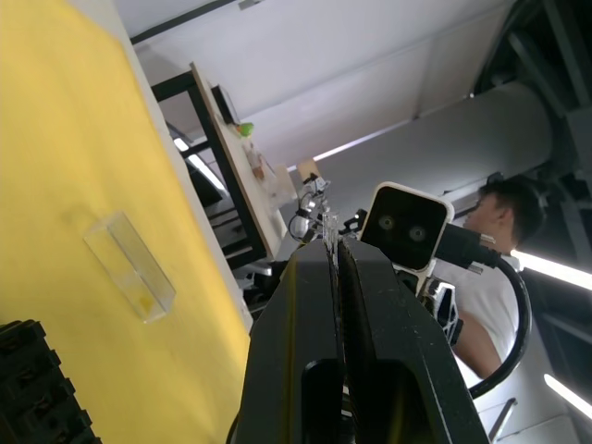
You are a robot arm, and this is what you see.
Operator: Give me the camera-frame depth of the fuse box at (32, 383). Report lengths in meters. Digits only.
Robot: 0.148
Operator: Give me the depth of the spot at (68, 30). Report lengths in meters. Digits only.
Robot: 0.389
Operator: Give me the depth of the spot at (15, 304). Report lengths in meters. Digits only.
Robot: 0.188
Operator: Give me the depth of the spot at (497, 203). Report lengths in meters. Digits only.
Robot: 1.077
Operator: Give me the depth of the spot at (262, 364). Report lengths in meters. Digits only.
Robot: 0.060
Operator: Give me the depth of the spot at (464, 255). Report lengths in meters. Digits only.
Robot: 0.197
